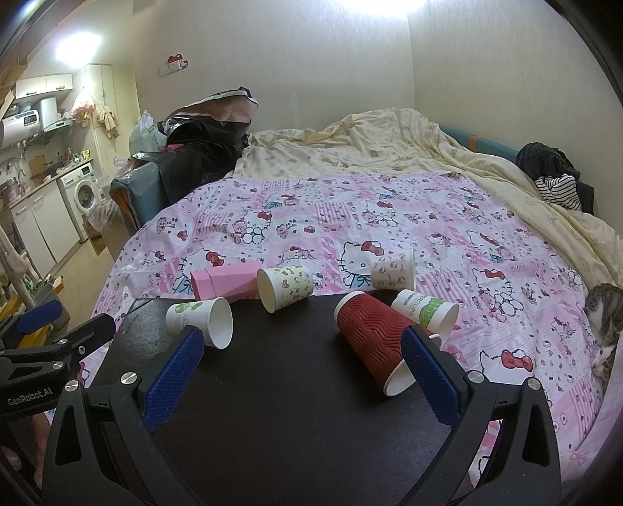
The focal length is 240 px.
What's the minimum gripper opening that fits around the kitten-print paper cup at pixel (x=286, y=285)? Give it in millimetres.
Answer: 56
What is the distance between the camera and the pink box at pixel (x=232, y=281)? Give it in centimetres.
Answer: 35.5
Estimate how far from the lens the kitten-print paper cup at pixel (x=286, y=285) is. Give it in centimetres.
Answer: 33.8
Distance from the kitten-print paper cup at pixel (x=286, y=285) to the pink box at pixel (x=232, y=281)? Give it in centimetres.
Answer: 8.6
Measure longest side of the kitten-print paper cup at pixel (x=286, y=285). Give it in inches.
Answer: 3.3
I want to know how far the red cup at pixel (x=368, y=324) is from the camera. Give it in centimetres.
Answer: 25.4
